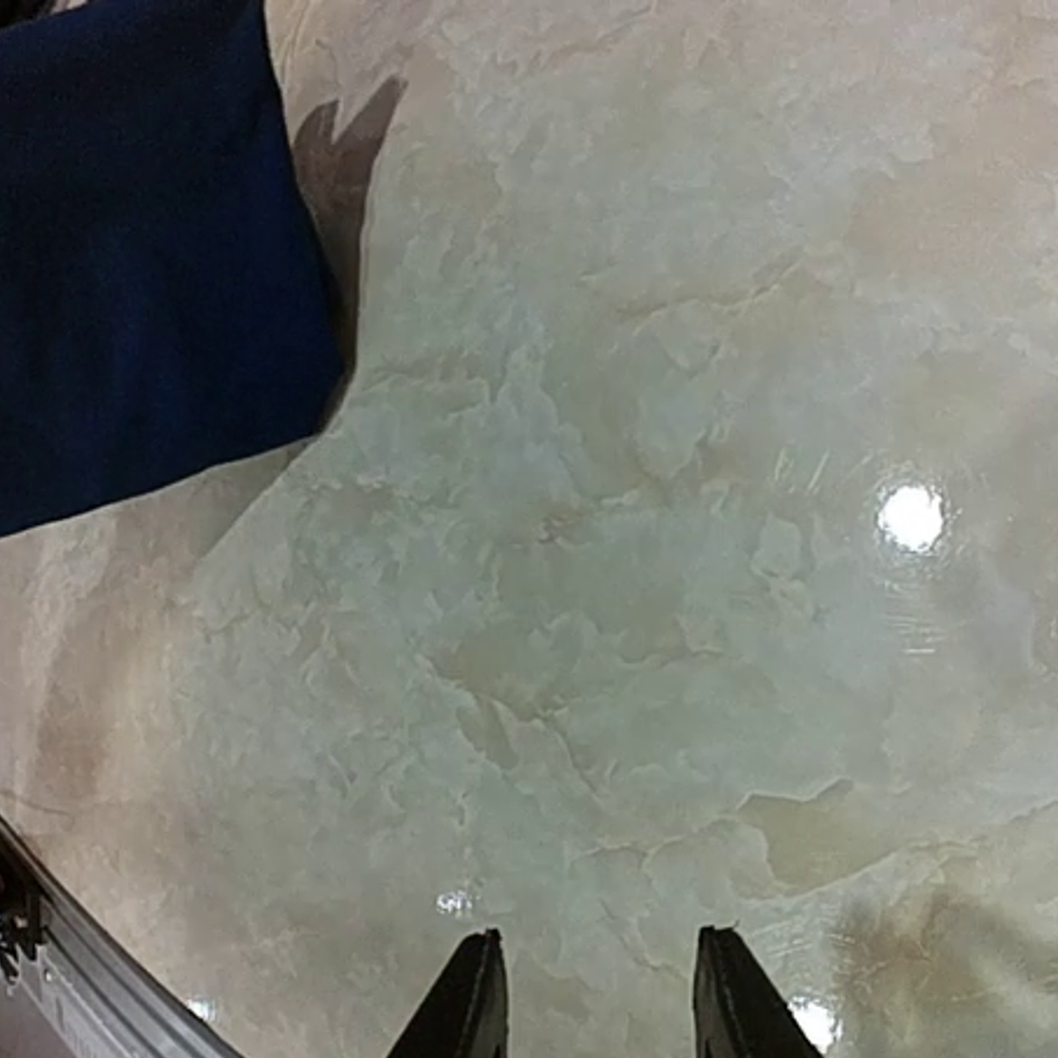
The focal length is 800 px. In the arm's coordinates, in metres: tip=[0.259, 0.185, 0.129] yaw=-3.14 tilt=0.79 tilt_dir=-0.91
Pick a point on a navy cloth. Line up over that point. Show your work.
Navy cloth: pixel (85, 274)
Spot straight below the gripper: (839, 819)
Offset right in the picture ≈ -0.238 m
Offset up in the picture ≈ 0.192 m
Picture right, in the arm's axes = (cos(yaw), sin(yaw)) = (cos(-3.14), sin(-3.14)) = (-1.000, -0.002)
Picture up, in the arm's axes = (-sin(yaw), cos(yaw)) = (0.002, -1.000)
Move = offset right * picture right + offset up * picture up = -0.238 * (-1.000, -0.002) + 0.192 * (0.002, -1.000) = (0.238, -0.192) m
Goal = tip + move = (0.259, 0.185) + (0.238, -0.192) = (0.497, -0.007) m
Length of the move = sqrt(0.238^2 + (-0.192)^2) = 0.306 m
Already lined up (within 0.02 m)? 0.306 >= 0.02, so no
